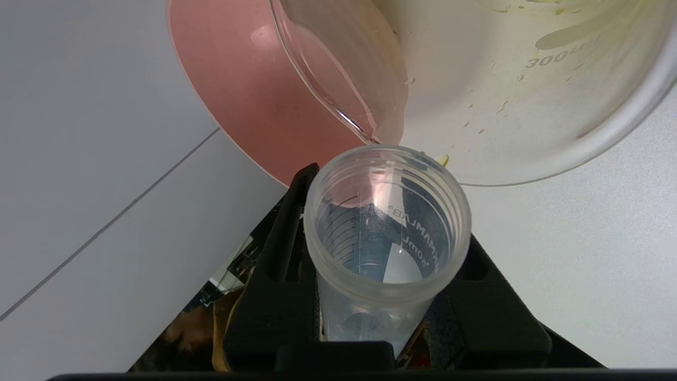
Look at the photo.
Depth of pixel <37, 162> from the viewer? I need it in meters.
Depth: 0.238 meters.
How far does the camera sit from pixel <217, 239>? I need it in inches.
It's 22.2 inches away.
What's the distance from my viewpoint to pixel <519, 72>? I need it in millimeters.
Around 173 millimeters.
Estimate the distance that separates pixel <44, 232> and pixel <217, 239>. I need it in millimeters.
About 295 millimeters, straight-line.
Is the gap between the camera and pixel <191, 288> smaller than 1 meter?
yes
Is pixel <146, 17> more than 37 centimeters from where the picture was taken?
no
